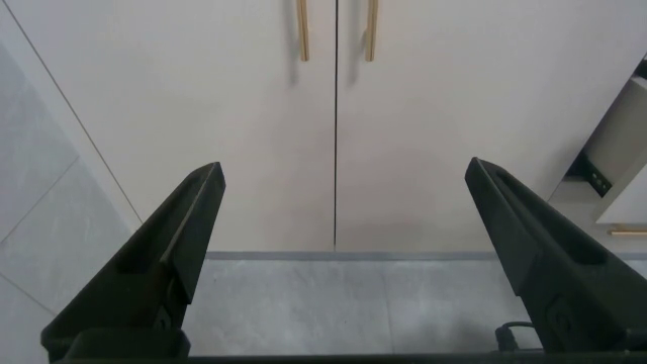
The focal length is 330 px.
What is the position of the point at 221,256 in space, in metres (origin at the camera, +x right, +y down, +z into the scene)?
(-0.239, 0.171, 0.802)

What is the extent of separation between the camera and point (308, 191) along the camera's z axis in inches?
22.55

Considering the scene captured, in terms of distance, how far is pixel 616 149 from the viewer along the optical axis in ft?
1.505

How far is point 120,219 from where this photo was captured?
63.1cm

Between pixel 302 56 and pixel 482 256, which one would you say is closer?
pixel 302 56

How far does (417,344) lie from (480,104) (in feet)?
1.588

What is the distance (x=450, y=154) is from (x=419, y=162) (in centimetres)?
4.9

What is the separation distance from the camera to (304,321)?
0.700 metres

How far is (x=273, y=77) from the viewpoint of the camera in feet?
1.397

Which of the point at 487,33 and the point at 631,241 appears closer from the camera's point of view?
the point at 487,33

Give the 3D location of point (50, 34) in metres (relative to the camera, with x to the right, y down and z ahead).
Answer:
(-0.325, -0.183, 0.393)

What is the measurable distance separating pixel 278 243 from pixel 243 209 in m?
0.118

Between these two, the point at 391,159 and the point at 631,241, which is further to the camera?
the point at 631,241

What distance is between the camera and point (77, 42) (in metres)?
0.399

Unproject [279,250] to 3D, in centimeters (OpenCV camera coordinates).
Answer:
(-8.5, 13.6, 69.7)

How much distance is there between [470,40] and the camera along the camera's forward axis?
0.388 meters

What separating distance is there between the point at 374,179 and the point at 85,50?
43.9cm

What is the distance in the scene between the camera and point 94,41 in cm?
39.8

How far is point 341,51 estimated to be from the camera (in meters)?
0.400

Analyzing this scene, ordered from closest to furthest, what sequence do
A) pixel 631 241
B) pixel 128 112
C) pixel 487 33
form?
pixel 487 33 → pixel 128 112 → pixel 631 241

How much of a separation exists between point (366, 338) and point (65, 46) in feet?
2.273

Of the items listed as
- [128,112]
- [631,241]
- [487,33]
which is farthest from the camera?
[631,241]

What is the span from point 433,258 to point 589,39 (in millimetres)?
540
